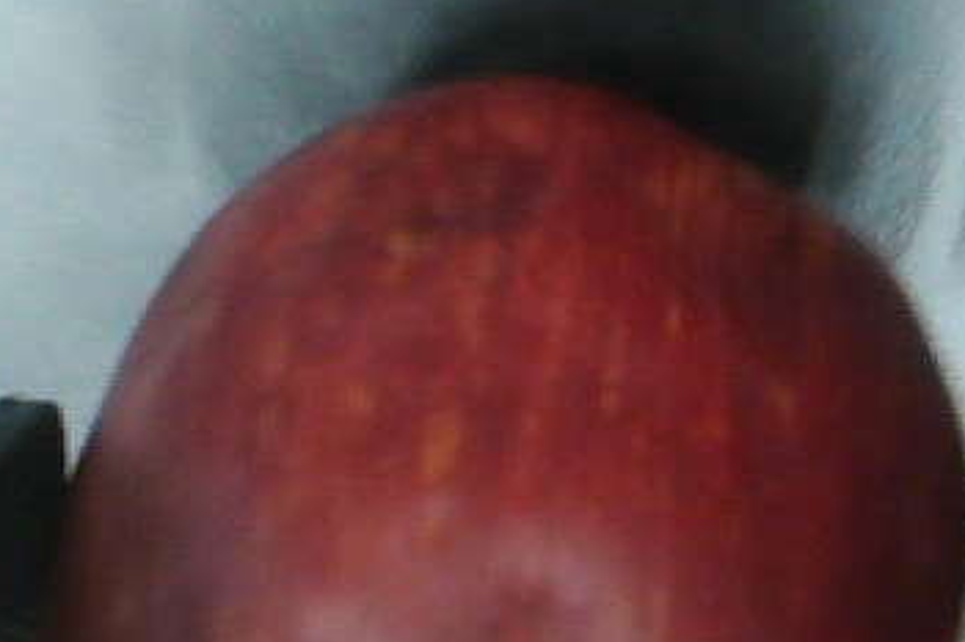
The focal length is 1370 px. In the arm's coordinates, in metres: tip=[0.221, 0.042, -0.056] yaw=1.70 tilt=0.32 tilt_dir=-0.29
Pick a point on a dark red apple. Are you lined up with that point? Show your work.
Dark red apple: pixel (522, 527)
Where the gripper would land: (591, 226)
Offset right in the picture ~ 0.001 m
Offset up in the picture ~ 0.027 m, ignoring height (the point only appears below the landing spot because of the viewpoint)
Picture right, in the arm's axes = (cos(yaw), sin(yaw)) = (cos(1.70), sin(1.70)) = (-0.129, 0.992)
Picture up, in the arm's axes = (-sin(yaw), cos(yaw)) = (-0.992, -0.129)
Move = offset right * picture right + offset up * picture up = 0.001 * (-0.129, 0.992) + 0.027 * (-0.992, -0.129) = (-0.027, -0.002) m
Goal = tip + move = (0.221, 0.042) + (-0.027, -0.002) = (0.194, 0.040) m
Length of the move = sqrt((-0.027)**2 + (-0.002)**2) = 0.027 m
Lined up (within 0.02 m)? 0.027 >= 0.02, so no
